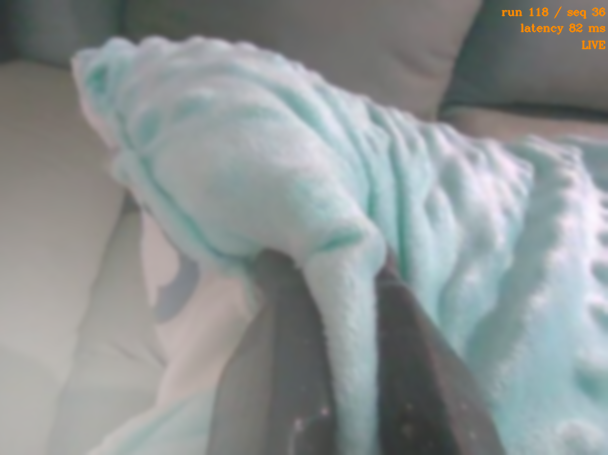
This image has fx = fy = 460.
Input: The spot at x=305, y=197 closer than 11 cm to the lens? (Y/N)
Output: Y.
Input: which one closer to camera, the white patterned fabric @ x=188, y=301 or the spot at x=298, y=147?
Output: The spot at x=298, y=147.
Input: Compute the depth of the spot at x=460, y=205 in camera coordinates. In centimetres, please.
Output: Approximately 13.3 cm.
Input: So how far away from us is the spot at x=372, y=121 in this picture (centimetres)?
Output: Approximately 14.0 cm.
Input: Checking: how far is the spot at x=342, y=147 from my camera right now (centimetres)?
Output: Approximately 11.2 cm.
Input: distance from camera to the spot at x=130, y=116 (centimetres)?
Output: Approximately 13.0 cm.
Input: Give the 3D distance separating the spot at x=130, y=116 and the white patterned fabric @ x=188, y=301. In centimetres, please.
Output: Approximately 5.6 cm.
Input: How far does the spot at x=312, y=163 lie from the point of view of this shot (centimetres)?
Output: Approximately 8.8 cm.
